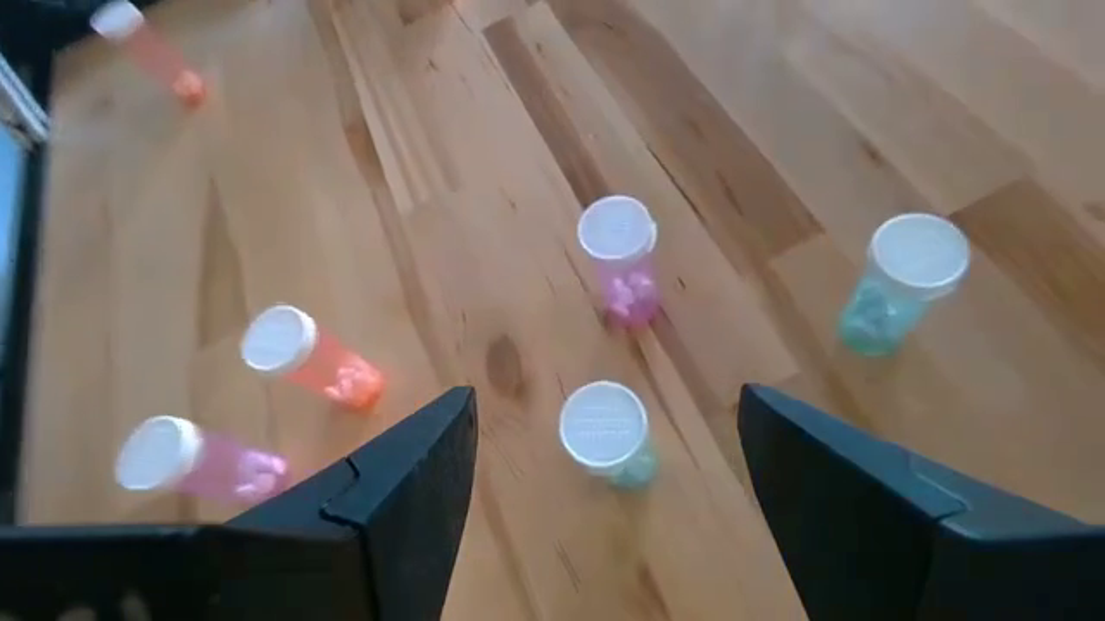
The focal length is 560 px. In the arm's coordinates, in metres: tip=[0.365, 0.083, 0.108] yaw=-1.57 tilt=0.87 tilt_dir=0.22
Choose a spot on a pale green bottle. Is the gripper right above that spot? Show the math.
Pale green bottle: at (603, 428)
Spot straight below the gripper: (672, 500)
Gap right in the image ~ -0.014 m
Gap up in the image ~ 0.012 m
Image right, in the arm's axes = (cos(yaw), sin(yaw)) = (cos(-1.57), sin(-1.57)) = (0.001, -1.000)
Image up, in the arm's axes = (-sin(yaw), cos(yaw)) = (1.000, 0.001)
Move = gap right * image right + gap up * image up = -0.014 * (0.001, -1.000) + 0.012 * (1.000, 0.001) = (0.012, 0.014) m
New position = tip + move = (0.365, 0.083) + (0.012, 0.014) = (0.377, 0.097) m
Distance to move = sqrt(0.012**2 + 0.014**2) = 0.018 m
Lined up (within 0.02 m)? 0.018 < 0.02, so yes
